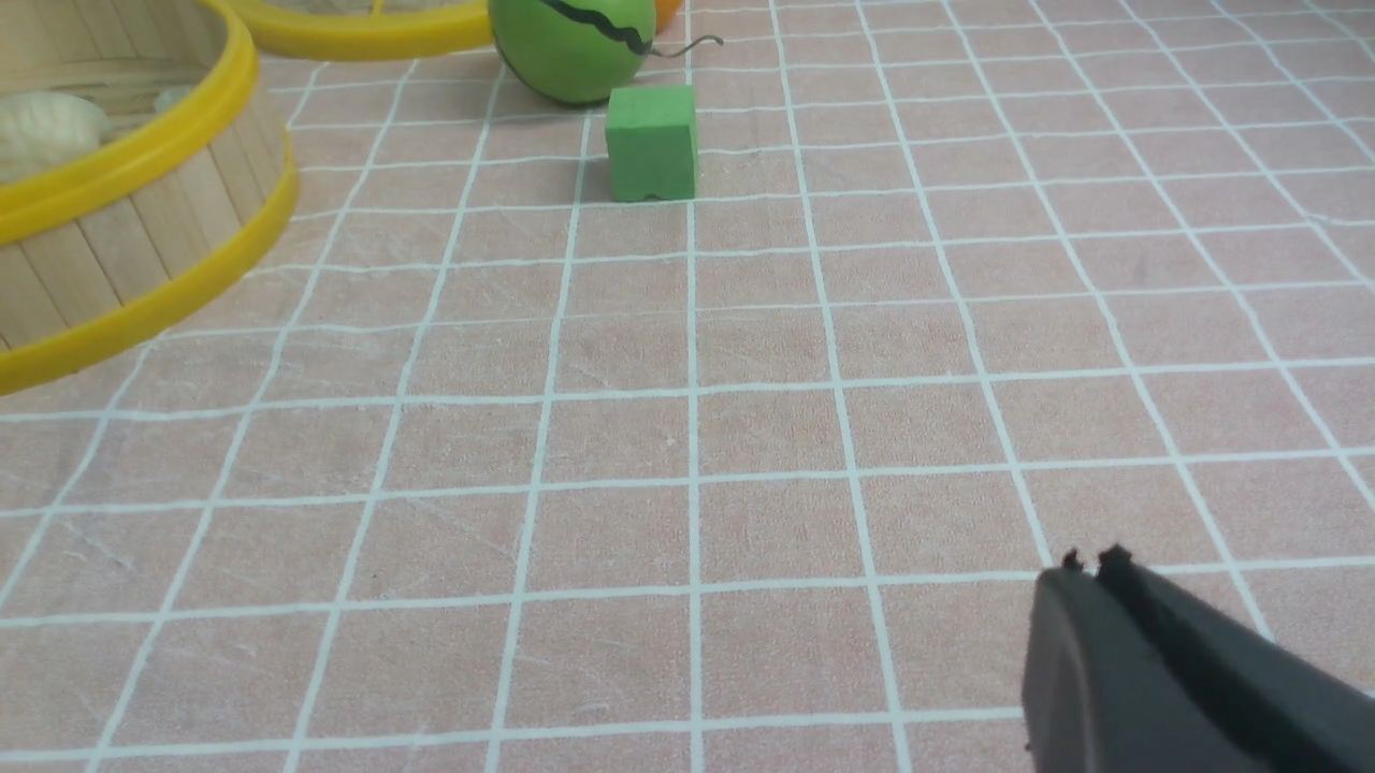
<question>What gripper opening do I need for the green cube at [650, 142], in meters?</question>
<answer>Approx. 0.036 m</answer>
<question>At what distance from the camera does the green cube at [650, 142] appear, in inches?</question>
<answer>Approx. 15.3 in</answer>
